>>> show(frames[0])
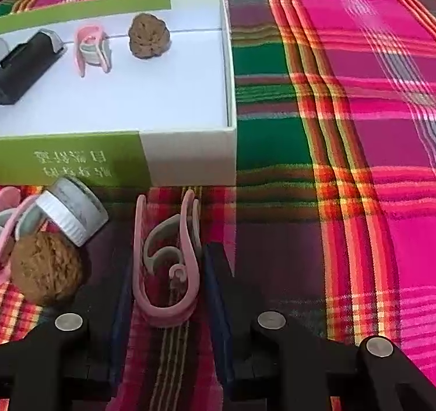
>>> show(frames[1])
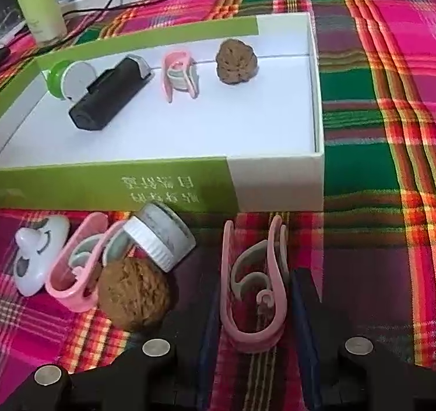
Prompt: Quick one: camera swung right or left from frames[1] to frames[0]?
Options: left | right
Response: right

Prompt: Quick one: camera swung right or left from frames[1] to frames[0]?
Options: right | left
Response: right

